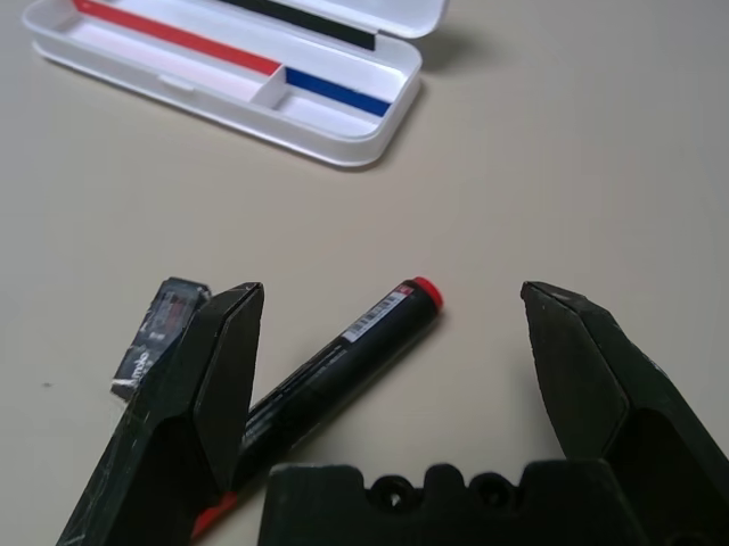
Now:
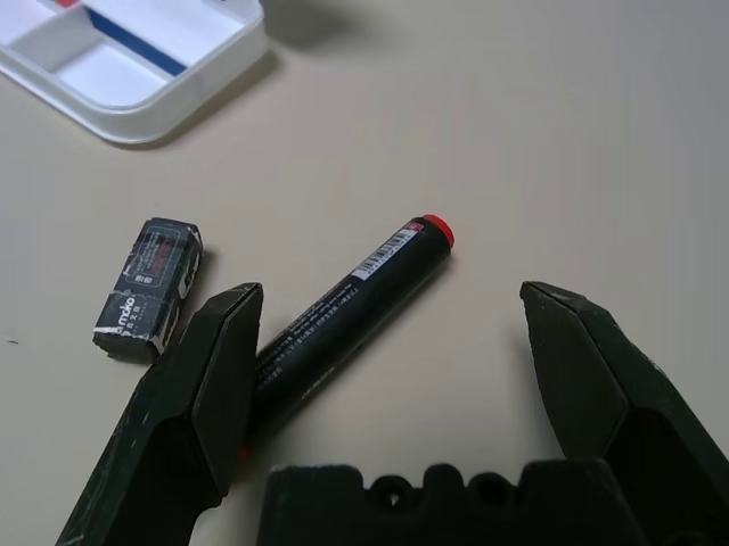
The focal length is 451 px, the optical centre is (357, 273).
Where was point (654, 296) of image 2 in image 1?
hidden
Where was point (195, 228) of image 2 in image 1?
[206, 287]
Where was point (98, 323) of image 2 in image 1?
[116, 375]
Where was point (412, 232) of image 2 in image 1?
[402, 295]
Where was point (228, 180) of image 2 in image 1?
[239, 240]
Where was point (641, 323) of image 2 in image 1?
hidden
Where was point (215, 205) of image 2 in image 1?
[226, 264]
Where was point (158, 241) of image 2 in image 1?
[172, 300]
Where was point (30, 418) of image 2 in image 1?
[53, 458]
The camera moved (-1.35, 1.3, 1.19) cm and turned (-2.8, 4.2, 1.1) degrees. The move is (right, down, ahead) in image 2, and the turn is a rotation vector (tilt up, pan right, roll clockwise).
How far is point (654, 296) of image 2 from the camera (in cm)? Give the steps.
Same point in image 1: hidden, so can't triangulate
Depth by eye ≈ 16.2 cm
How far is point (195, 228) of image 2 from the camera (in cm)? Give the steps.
Same point in image 1: (206, 287)
Lens distortion: small
Corrected for the turn = (206, 287) rotated by (2.8, -4.2, -1.1) degrees = (168, 268)
Disparity in y = 268 - 228 = 40 px
Pixels from centre = 268 - 273 = -5 px
Depth = (focal length · move down - pixels from centre · move ahead) / disparity = (451 · 1.3 - (-5) · 1.19) / 40 = (586.3 - (-5.95)) / 40 = 592.25 / 40 = 14.8 cm
